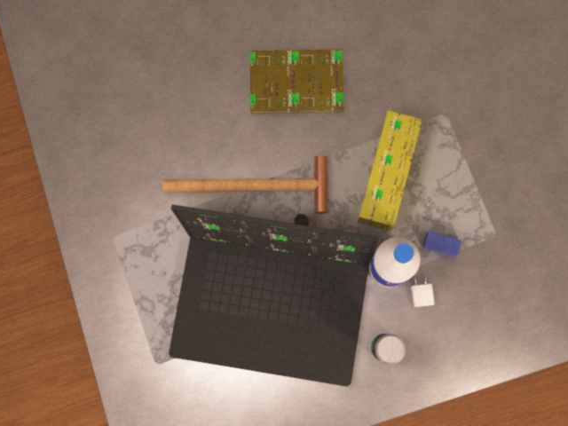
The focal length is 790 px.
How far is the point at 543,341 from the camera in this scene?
147.2 cm

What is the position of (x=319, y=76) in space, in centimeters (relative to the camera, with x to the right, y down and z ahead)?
(7.0, -27.1, 155.8)

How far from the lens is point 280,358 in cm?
148.0

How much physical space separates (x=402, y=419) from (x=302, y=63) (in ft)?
3.53

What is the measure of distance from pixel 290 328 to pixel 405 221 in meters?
0.30

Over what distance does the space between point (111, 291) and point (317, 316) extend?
1.316 ft

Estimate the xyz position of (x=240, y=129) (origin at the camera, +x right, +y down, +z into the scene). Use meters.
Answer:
(-0.085, -0.167, 1.565)

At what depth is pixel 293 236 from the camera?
4.462 feet

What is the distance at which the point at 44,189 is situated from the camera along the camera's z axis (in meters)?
1.57

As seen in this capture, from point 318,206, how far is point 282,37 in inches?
14.09

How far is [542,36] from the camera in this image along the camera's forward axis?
156.0cm

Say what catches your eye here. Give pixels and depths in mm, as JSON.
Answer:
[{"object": "laptop", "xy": [271, 295], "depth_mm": 1498}, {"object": "can", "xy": [388, 348], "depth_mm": 1355}, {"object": "block", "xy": [441, 243], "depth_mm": 1477}, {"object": "hammer", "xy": [262, 185], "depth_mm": 1517}]

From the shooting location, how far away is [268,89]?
156.0 cm

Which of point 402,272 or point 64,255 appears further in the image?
point 64,255

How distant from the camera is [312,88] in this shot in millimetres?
1556

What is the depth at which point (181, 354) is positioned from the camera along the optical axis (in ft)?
4.89

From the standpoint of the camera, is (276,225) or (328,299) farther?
(328,299)

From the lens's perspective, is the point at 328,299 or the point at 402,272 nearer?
the point at 402,272
